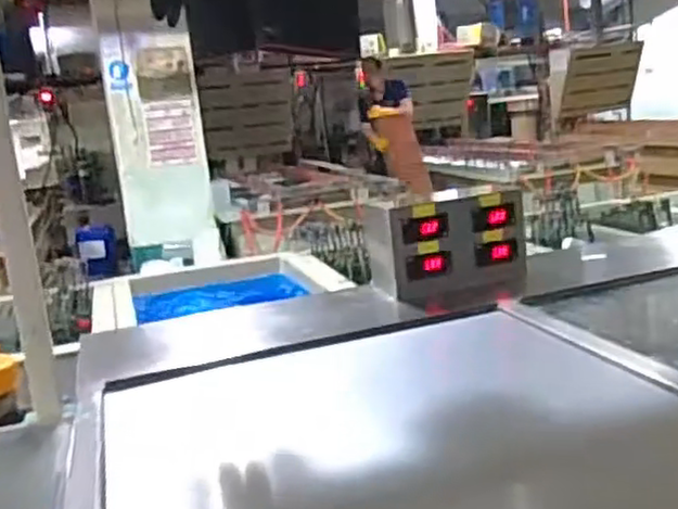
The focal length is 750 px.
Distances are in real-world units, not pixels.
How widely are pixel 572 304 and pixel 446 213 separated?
30.3 centimetres

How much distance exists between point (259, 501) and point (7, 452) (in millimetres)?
618

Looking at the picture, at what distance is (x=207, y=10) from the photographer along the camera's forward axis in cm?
120.0

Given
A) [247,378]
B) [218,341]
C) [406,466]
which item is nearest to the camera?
[406,466]

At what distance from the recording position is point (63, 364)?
1.422m

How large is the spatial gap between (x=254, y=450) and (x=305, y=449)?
0.304 ft

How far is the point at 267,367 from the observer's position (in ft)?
4.236

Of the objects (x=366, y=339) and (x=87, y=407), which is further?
(x=366, y=339)

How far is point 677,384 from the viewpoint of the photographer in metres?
0.949

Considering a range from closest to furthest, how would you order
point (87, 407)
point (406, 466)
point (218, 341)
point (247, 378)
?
point (406, 466)
point (87, 407)
point (247, 378)
point (218, 341)

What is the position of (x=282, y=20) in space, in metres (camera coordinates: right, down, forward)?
(-0.091, -0.382, 1.226)

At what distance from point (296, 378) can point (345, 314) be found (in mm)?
281

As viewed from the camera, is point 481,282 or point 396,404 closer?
point 396,404

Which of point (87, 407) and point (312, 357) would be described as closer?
point (87, 407)

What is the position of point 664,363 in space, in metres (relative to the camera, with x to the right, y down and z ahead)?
(0.445, 0.149, 1.001)

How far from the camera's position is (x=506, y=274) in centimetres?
154.1

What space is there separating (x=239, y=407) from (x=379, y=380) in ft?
0.840

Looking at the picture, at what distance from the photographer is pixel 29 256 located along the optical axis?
1.204 m

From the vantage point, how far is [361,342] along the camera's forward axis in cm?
135.8

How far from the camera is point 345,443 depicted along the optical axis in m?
1.334

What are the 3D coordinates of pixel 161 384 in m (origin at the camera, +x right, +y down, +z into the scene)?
(-0.278, 0.204, 1.203)

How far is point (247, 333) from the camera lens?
1.509 m

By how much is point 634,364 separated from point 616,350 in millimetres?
55
